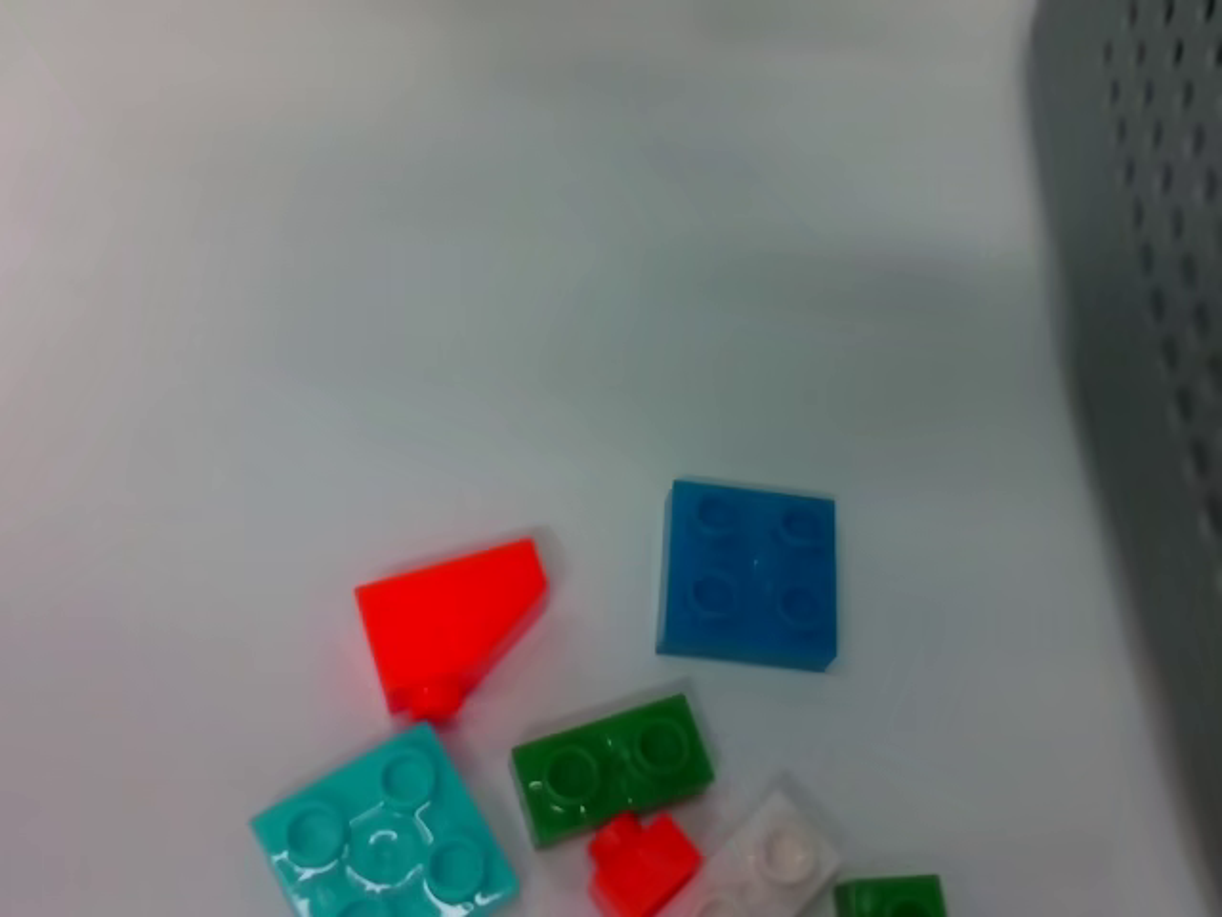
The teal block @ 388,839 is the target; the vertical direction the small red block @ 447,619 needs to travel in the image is down.
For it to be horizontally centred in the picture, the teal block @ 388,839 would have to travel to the right.
